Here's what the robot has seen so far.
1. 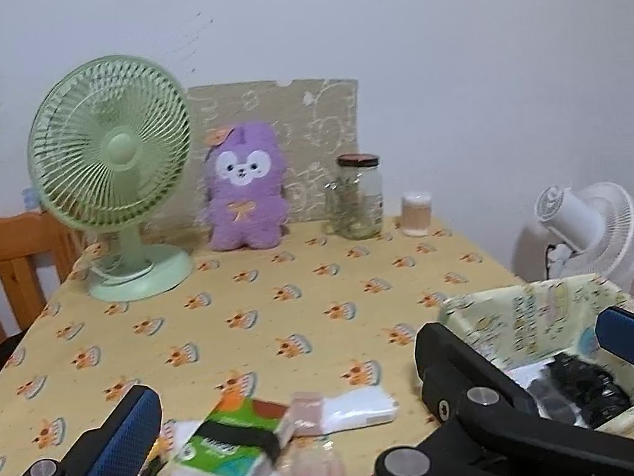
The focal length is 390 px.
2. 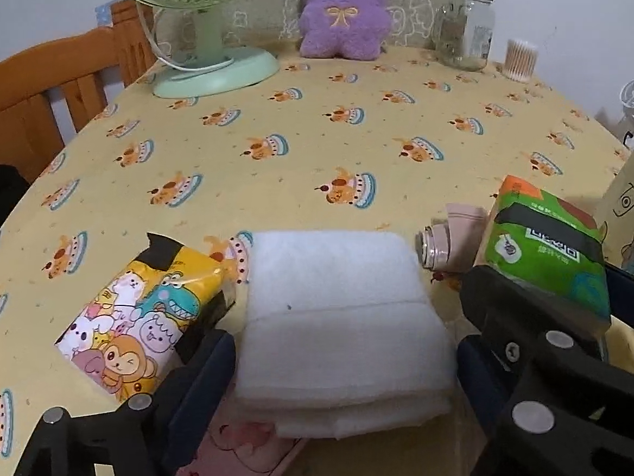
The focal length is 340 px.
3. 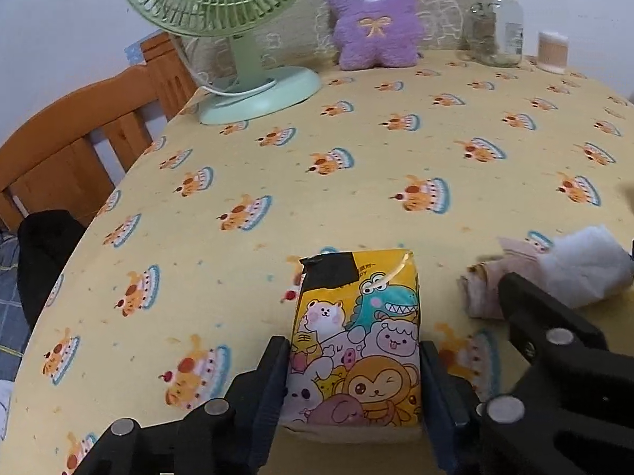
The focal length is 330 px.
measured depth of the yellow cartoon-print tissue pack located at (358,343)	10.9 cm
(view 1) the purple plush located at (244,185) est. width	12.9 cm
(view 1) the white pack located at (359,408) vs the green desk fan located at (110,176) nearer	The white pack
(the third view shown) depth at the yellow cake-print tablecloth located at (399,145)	24.9 cm
